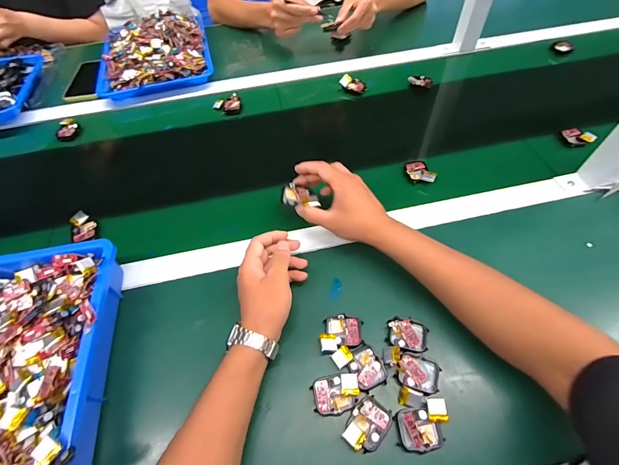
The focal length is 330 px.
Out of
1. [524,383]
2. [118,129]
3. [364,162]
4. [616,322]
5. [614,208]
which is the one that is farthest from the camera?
[364,162]

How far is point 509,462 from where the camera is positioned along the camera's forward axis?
325 mm

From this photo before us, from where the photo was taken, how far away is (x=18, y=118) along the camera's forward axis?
2.147 ft

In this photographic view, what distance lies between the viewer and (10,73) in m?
0.699

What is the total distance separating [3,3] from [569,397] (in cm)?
131.4

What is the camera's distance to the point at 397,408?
363 millimetres

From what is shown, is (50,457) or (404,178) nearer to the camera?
(50,457)

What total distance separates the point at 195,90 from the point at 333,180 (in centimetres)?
46.1

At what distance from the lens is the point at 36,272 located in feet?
1.331

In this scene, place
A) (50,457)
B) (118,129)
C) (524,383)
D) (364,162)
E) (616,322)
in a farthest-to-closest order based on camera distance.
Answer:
(364,162) > (118,129) > (616,322) > (524,383) > (50,457)

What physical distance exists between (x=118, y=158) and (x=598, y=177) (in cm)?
127.6

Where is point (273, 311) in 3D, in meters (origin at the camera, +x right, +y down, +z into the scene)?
(-0.039, 0.086, 0.363)

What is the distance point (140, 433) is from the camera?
0.396 metres

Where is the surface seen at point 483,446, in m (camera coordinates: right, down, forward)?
(0.177, 0.217, 0.338)

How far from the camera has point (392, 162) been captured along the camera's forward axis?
0.959 metres

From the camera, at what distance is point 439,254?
379mm

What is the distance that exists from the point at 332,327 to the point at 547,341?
0.725ft

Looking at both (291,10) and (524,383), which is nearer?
(524,383)

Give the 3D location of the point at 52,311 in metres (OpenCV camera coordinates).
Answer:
(-0.293, 0.090, 0.376)

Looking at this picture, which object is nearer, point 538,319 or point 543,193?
point 538,319

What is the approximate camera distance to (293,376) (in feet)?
1.271

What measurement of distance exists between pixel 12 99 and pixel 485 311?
3.021 ft

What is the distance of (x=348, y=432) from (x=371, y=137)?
2.561 ft
